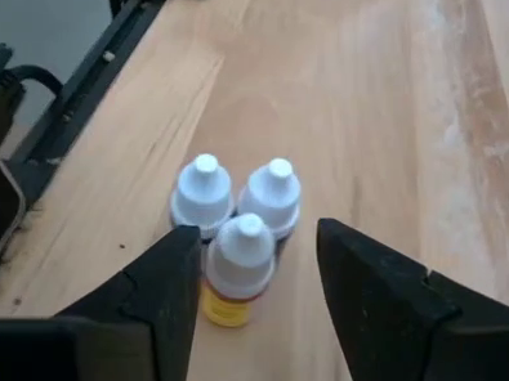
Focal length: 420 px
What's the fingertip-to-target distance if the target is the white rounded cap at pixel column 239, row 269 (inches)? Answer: 0.5
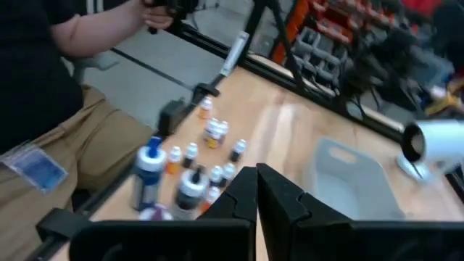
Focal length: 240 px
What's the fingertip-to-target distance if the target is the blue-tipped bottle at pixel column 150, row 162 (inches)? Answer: 7.1
